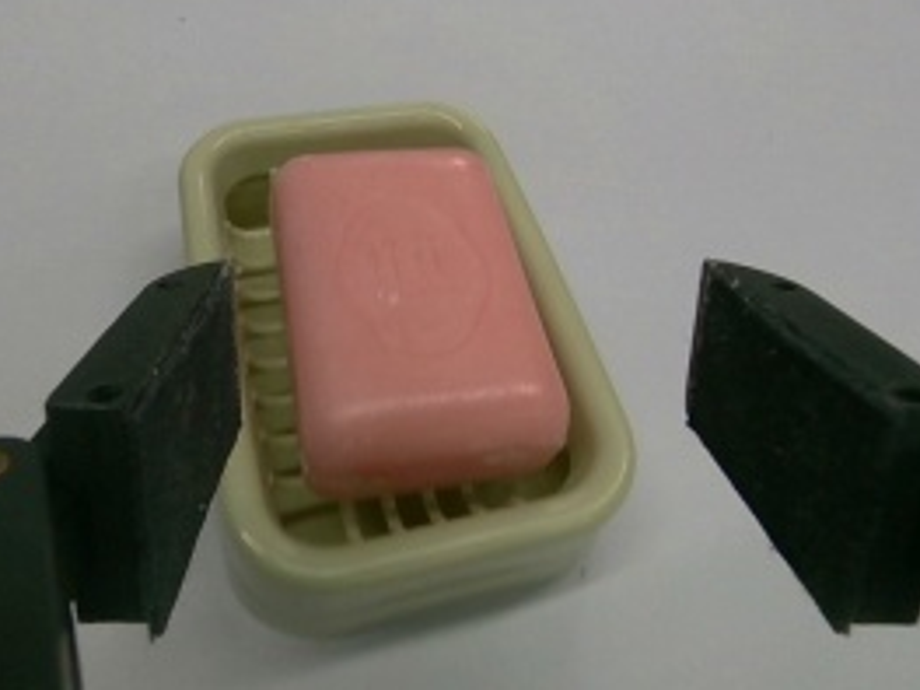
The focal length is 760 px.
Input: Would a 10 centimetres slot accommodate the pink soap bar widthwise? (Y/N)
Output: Y
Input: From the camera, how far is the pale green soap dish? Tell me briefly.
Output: Roughly 13.6 centimetres.
